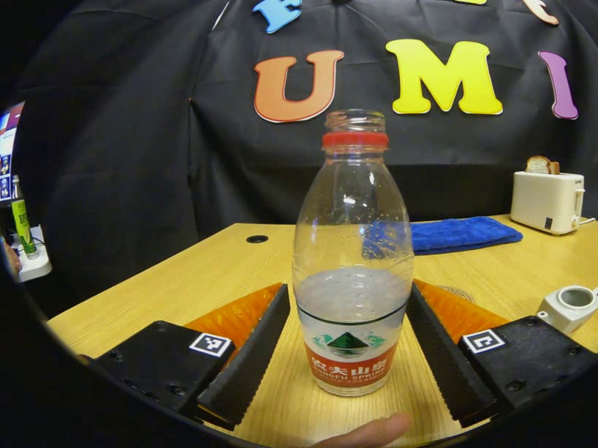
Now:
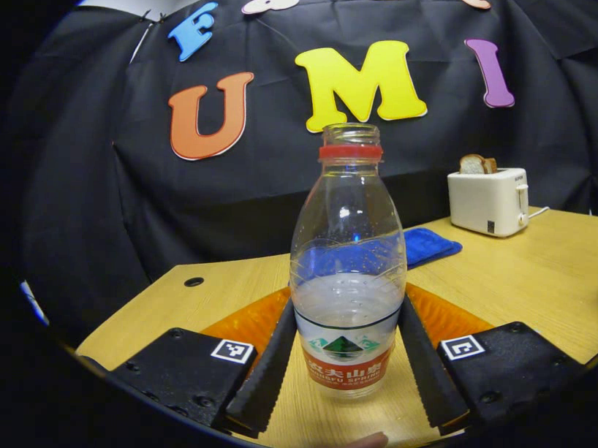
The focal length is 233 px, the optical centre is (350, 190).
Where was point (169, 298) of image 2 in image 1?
[225, 254]
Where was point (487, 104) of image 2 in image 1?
[554, 113]
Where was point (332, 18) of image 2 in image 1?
[418, 13]
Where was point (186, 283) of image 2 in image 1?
[248, 239]
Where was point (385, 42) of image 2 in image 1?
[468, 43]
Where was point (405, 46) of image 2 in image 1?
[486, 49]
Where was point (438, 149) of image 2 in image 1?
[509, 147]
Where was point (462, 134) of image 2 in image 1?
[531, 136]
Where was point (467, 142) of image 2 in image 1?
[535, 145]
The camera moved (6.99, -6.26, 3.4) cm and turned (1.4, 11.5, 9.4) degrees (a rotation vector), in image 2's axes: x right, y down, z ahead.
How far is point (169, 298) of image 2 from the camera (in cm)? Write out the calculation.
In image 1: (225, 254)
Lens distortion: too large to triangulate
Depth by eye ~ 32.8 cm
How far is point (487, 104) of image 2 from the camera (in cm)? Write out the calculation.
In image 1: (554, 113)
Lens distortion: too large to triangulate
Depth by eye ~ 58.9 cm
